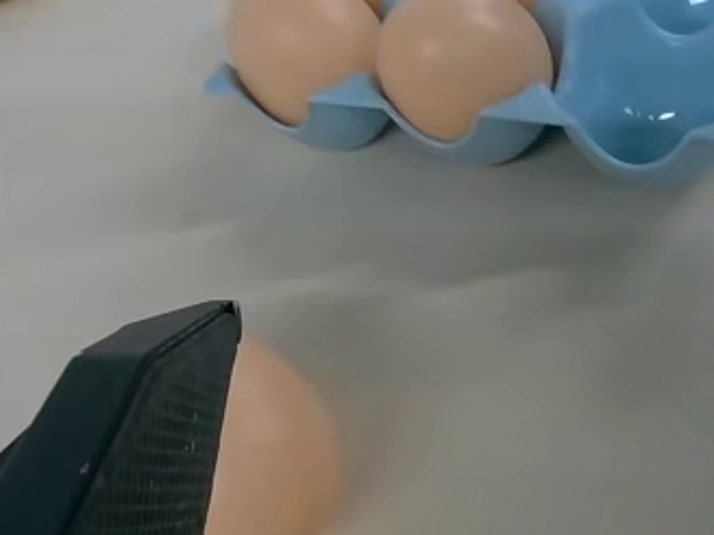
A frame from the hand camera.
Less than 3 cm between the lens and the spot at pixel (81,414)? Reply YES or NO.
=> NO
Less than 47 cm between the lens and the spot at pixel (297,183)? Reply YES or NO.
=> YES
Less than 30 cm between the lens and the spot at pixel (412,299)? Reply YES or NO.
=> YES
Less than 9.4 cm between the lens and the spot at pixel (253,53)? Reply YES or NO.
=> NO
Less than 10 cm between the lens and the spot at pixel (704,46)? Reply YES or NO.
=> NO
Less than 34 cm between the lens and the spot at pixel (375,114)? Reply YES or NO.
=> YES
